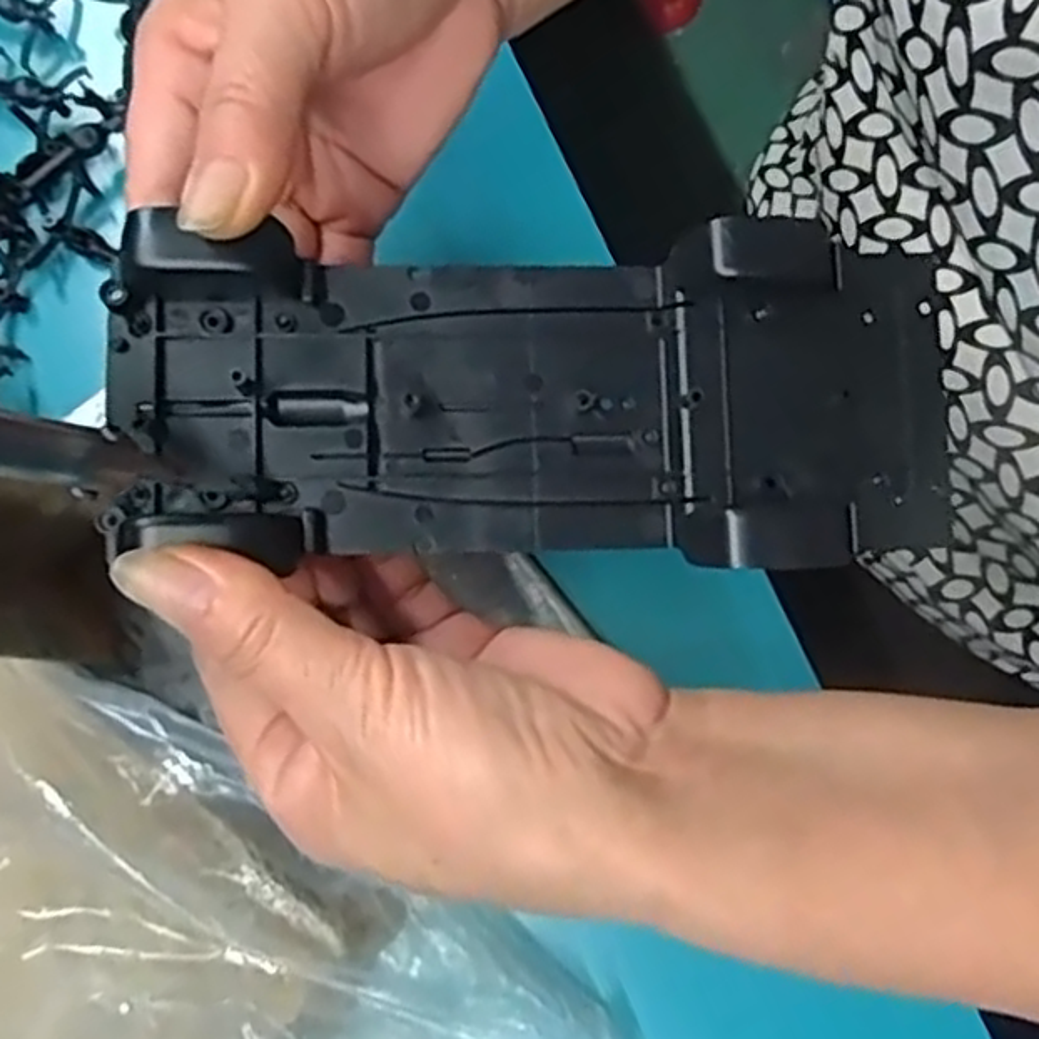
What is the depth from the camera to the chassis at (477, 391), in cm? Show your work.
Opposite edges: (104, 385), (939, 391)
True span parallel to the image plane ≈ 19.0 cm
Apparent span = √((939 − 104)² + (391 − 385)²) = 835 px
Focal length ≈ 1010 px
Distance = focal length × true span / apparent span = 1010 × 19.0 / 835 = 23.0 cm
